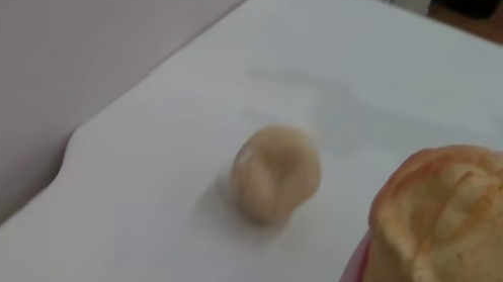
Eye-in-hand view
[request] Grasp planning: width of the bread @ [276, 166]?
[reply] 6.3 cm
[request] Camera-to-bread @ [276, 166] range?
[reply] 40.3 cm
